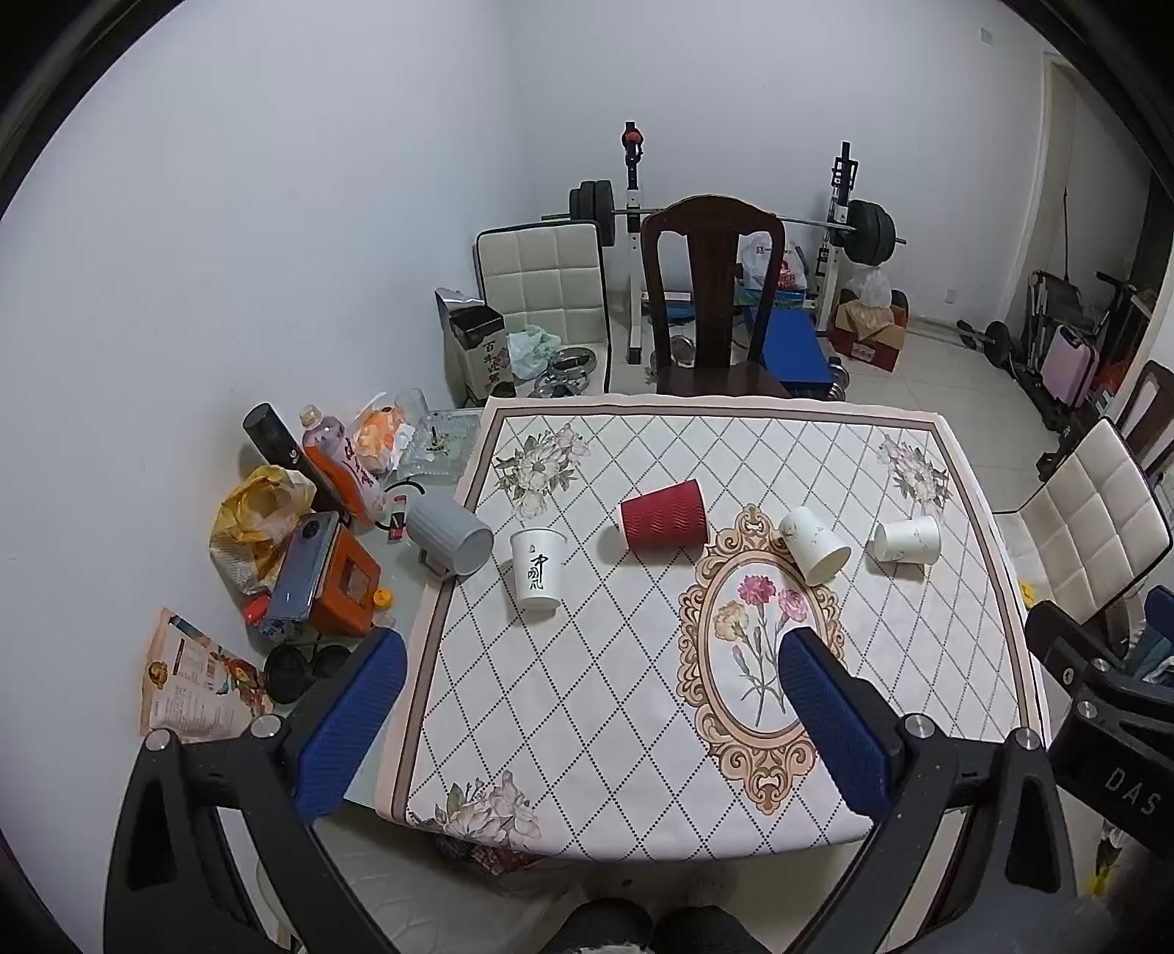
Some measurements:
Question: For the yellow bag seen at x=254, y=525 to end up horizontally centred in the image, which way sideways does it need to move?
Answer: Right

Question: right or left: where does the grey cylindrical cup seen at x=450, y=538 have to go to get to the yellow bag seen at x=254, y=525?
Answer: Left

Question: The red ribbed cup seen at x=666, y=518 is where the yellow bag seen at x=254, y=525 has to end up. Which way does it move, left or right?
Answer: Right

